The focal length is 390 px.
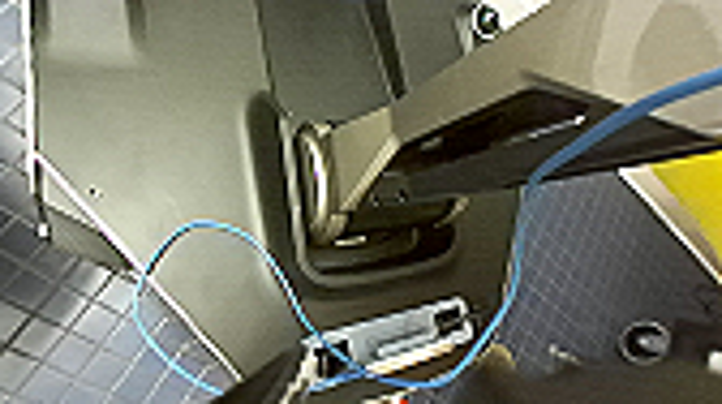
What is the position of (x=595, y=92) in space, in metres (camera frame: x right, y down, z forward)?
(0.107, -0.054, 0.170)

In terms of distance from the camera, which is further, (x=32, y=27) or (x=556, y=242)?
(x=556, y=242)

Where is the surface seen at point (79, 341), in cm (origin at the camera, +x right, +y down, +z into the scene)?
(-42.3, 19.7, 58.5)

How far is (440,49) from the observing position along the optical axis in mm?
572

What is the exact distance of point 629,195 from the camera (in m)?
1.22

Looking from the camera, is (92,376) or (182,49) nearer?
(182,49)

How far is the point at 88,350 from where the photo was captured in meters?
0.59

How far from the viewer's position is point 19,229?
54.7 cm

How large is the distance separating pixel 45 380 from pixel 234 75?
531mm

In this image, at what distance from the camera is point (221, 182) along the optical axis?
1.302 ft

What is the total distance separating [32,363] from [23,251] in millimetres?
164

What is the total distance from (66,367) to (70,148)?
1.341ft

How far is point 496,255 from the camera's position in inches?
20.51

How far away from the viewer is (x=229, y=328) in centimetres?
37.2

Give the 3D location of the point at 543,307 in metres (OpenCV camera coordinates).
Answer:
(0.491, 0.247, 1.004)

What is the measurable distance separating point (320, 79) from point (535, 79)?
37.7cm

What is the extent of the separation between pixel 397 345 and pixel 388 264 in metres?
0.09

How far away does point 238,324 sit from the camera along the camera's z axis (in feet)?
1.23

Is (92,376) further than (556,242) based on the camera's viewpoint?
No

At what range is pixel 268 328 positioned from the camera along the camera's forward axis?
0.39m

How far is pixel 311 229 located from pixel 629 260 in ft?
3.97

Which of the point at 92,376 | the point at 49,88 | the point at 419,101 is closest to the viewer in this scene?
the point at 419,101

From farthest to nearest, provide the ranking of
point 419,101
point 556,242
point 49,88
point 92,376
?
point 556,242, point 92,376, point 49,88, point 419,101
